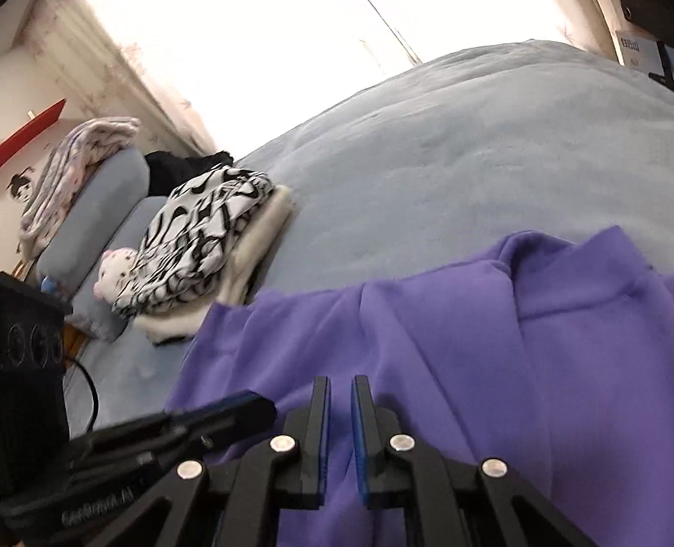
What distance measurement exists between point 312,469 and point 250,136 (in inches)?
56.20

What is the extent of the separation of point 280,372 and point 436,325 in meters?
0.115

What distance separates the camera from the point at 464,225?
0.894ft

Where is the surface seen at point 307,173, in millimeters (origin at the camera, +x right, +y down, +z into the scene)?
(-59, -205, 594)

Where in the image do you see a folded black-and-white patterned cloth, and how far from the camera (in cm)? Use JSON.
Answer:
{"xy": [200, 237], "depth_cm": 41.2}

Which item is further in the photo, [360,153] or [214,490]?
[360,153]

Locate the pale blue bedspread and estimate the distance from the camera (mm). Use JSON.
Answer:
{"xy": [462, 139], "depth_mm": 386}

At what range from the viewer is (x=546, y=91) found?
14.11 inches

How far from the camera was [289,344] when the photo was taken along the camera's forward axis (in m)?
0.223

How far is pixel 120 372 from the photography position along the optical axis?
0.548 meters

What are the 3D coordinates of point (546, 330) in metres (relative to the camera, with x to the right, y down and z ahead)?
(0.135, 0.033, 0.159)

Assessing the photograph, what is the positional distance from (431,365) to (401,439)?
0.093m

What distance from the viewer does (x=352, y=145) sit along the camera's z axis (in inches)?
22.55

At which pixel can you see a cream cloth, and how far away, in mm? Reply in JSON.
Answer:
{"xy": [265, 231], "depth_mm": 451}

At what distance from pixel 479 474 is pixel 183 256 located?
1.381ft

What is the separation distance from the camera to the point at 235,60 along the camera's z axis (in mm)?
985

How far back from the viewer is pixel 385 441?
2.91 inches

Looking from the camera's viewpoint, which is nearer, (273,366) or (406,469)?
(406,469)

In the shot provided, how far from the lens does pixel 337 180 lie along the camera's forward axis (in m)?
0.502

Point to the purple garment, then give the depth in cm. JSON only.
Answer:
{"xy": [462, 370], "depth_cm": 14.7}

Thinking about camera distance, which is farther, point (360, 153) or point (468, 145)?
point (360, 153)
